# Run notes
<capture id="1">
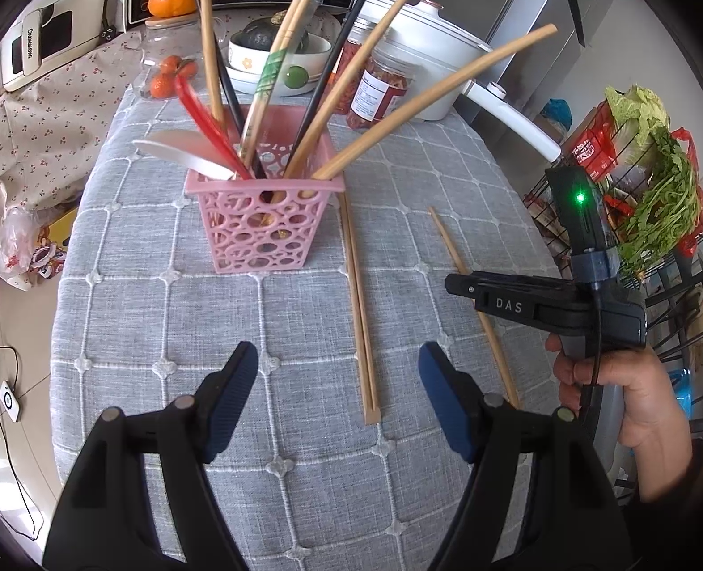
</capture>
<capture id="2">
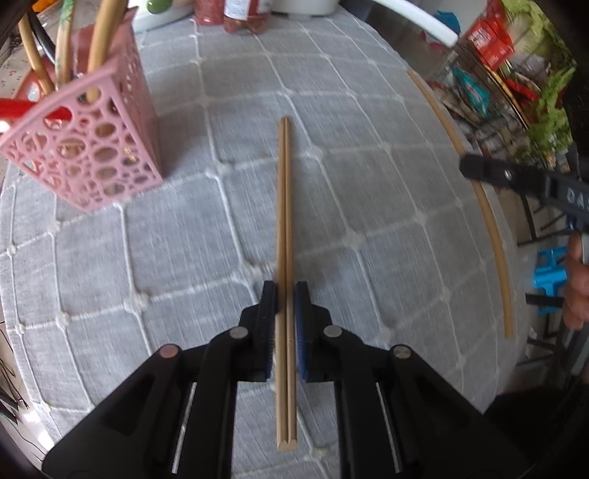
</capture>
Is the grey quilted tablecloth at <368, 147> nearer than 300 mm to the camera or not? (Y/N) Y.
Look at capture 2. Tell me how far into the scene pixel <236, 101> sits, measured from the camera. 159 mm.
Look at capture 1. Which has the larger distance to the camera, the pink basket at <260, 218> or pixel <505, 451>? The pink basket at <260, 218>.
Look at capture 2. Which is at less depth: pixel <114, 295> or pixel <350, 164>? Pixel <114, 295>.
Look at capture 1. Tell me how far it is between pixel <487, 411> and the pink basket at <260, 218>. 140 mm.
